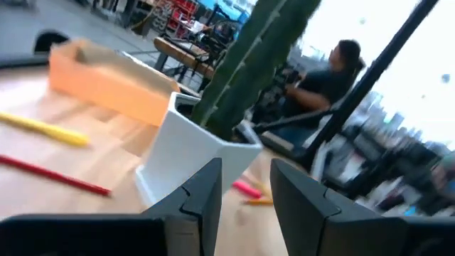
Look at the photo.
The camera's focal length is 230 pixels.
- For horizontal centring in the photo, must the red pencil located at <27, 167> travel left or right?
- Right.
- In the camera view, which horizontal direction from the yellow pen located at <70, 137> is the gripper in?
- Right.
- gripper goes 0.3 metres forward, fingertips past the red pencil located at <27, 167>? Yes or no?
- Yes.
